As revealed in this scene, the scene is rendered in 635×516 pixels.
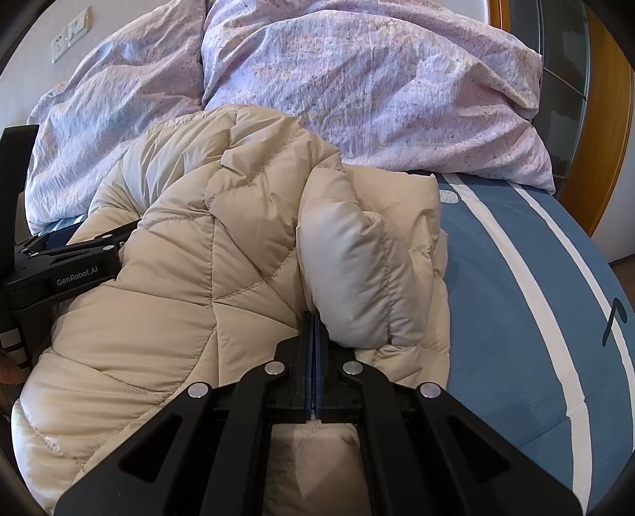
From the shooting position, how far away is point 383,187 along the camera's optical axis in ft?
0.35

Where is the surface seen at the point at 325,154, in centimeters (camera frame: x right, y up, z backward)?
(0.4, 5.3, -11.8)

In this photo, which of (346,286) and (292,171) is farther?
(292,171)

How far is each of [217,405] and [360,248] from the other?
0.07m

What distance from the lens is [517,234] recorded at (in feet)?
0.67

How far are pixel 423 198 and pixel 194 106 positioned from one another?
1.219 feet

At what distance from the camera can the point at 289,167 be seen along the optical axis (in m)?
0.11

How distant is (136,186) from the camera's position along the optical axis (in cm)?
14.6

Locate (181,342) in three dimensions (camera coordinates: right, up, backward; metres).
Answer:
(-0.055, -0.034, -0.085)

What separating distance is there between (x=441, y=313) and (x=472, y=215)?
17.9 centimetres

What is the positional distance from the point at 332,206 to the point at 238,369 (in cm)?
7.3

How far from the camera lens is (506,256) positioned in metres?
0.18

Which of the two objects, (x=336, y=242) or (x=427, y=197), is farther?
(x=427, y=197)

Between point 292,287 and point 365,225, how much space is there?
0.166 feet

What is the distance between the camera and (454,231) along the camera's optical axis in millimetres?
208

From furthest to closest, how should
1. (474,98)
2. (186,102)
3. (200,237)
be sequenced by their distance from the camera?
(186,102) → (474,98) → (200,237)

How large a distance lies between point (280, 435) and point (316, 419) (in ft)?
0.05

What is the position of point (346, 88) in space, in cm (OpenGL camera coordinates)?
(3.4, 19.3, -23.3)

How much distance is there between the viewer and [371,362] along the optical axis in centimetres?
8.2

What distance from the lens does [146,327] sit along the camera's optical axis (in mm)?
81

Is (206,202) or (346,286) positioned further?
(206,202)

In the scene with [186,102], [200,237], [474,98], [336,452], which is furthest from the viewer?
[186,102]

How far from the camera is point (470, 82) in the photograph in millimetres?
196
